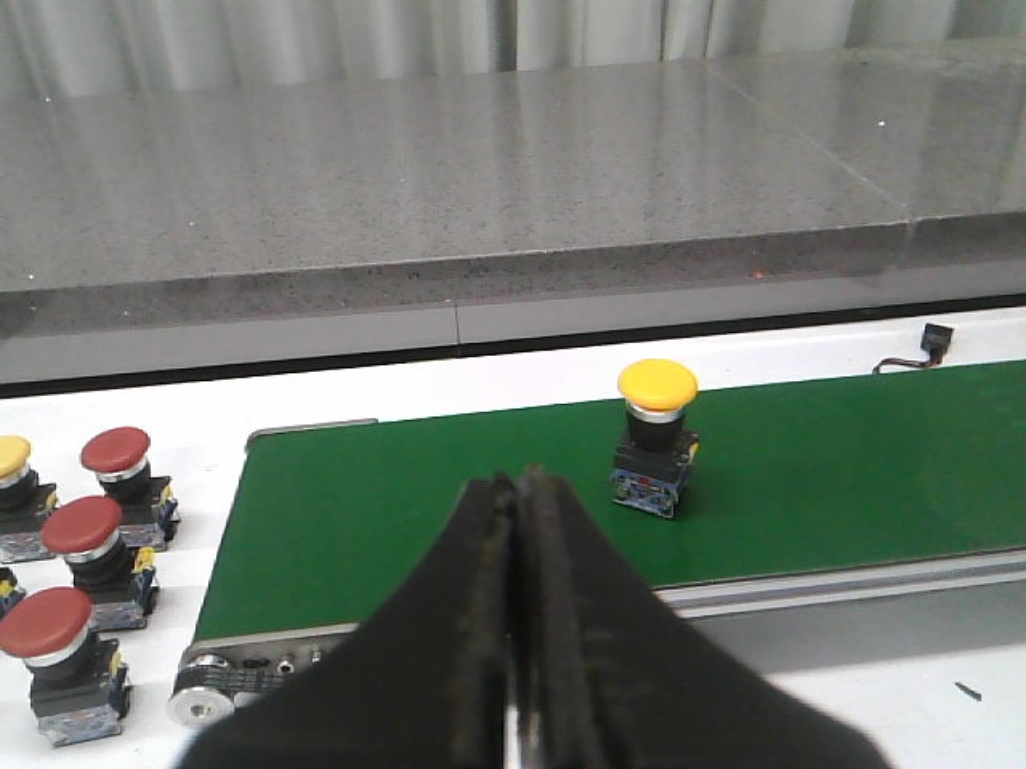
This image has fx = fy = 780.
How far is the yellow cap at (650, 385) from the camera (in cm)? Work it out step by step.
True size ~ 3.7 cm
Opposite edges: (619, 385), (698, 385)
Apparent size = 698 - 619 = 79 px
Distance from the camera = focal length * true size / apparent size = 780 * 3.7 / 79 = 36.5 cm
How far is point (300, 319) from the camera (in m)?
0.640
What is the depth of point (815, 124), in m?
0.874
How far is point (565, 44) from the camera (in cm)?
120.8
